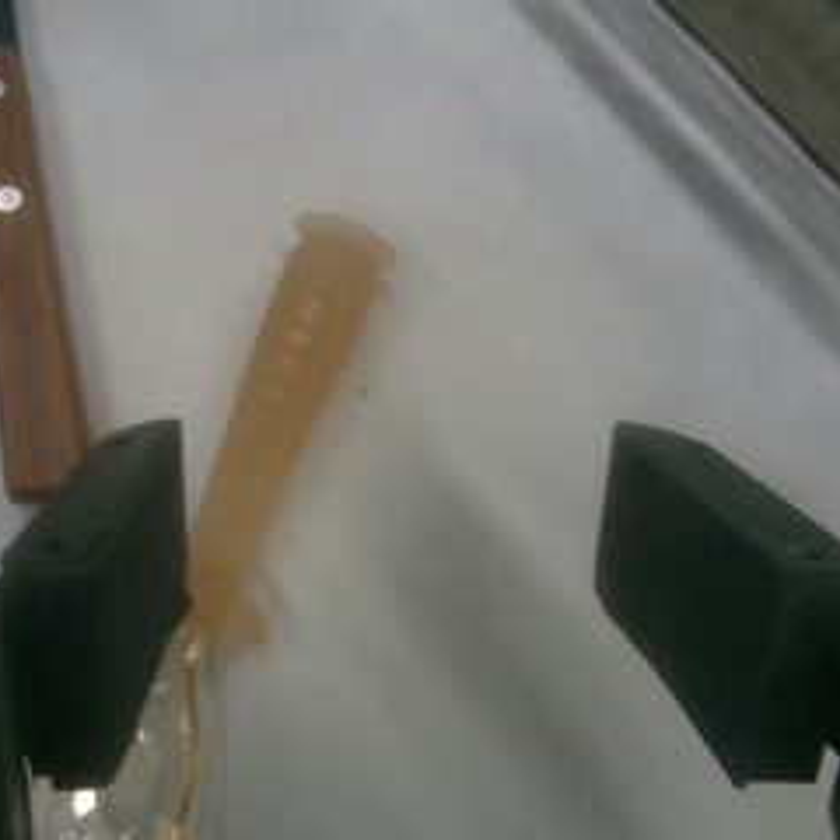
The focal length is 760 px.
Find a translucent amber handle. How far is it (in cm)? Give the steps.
Pixel: (337, 260)
Edges: (231, 413), (307, 439)
Span in the image = √((307 - 231)² + (439 - 413)²) = 80 px
Real span ≈ 1.5 cm
Distance = focal length · real span / span in the image = 760 · 1.5 / 80 = 14.2 cm
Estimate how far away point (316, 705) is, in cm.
13.9
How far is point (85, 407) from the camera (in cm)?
15.4
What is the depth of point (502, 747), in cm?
13.4
